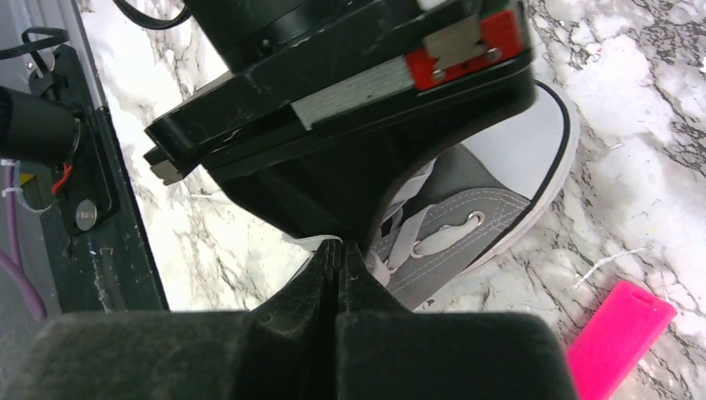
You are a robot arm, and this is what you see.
Operator: If the shoe were pushed sideways until it fit snugly against the pink bar, which way would it travel in the photo, left or right?
Robot: right
Operator: If the arm must approach the pink bar from the side without crossing over the shoe in the image, should it come from the right or left?
Robot: right
Operator: To crop the shoe out of the photo while keeping the pink bar, which edge should you trim from: top or bottom?
Robot: top
Operator: In a NumPy image array indexed as img[row, col] with row 0 at the top, is the row index of the pink bar smaller than that of the shoe?
Robot: no
